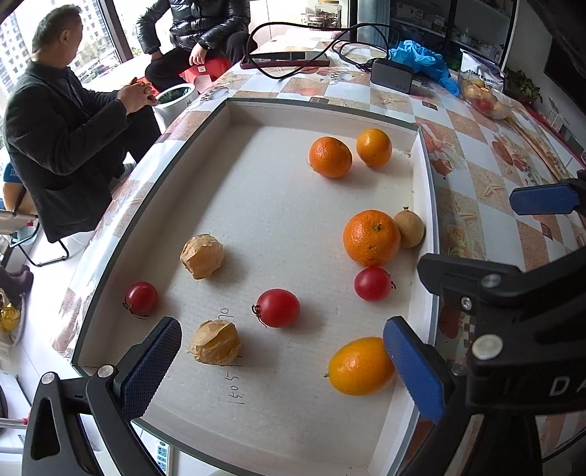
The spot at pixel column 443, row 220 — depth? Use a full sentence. The estimated depth of the spot at pixel column 443, row 220 from the camera is 18.2 centimeters.
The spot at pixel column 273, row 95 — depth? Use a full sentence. The estimated depth of the spot at pixel column 273, row 95 from the camera is 29.2 centimeters.
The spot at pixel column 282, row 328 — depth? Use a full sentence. The estimated depth of the spot at pixel column 282, row 328 from the camera is 14.1 centimeters.
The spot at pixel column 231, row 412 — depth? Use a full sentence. The estimated depth of the spot at pixel column 231, row 412 from the camera is 11.3 centimeters.
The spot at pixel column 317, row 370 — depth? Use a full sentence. The estimated depth of the spot at pixel column 317, row 370 from the camera is 12.8 centimeters.
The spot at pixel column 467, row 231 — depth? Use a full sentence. The estimated depth of the spot at pixel column 467, row 231 from the camera is 17.5 centimeters.
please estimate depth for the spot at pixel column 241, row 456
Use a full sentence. From where the picture was taken, the spot at pixel column 241, row 456 is about 9.8 centimeters away.
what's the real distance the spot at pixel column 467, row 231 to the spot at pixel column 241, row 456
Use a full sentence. The direct distance between the spot at pixel column 467, row 231 and the spot at pixel column 241, row 456 works out to 24.5 centimeters.
